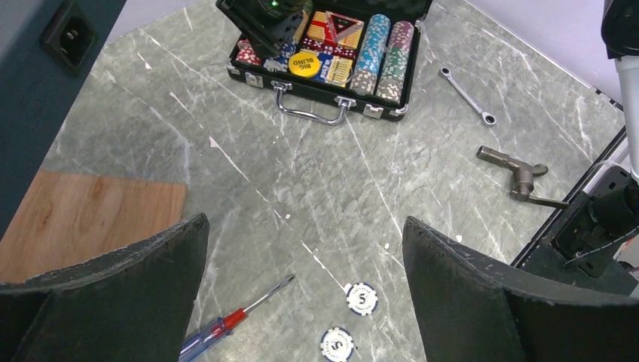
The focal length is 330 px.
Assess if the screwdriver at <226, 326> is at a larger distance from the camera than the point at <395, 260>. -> No.
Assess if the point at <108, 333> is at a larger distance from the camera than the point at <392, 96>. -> No.
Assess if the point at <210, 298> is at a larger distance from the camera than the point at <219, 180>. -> No.
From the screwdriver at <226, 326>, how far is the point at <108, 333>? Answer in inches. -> 12.9 inches.
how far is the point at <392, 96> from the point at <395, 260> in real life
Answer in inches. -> 9.7 inches.
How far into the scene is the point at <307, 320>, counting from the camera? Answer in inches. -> 15.8 inches.
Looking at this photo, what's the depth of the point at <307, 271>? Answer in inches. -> 16.8 inches.
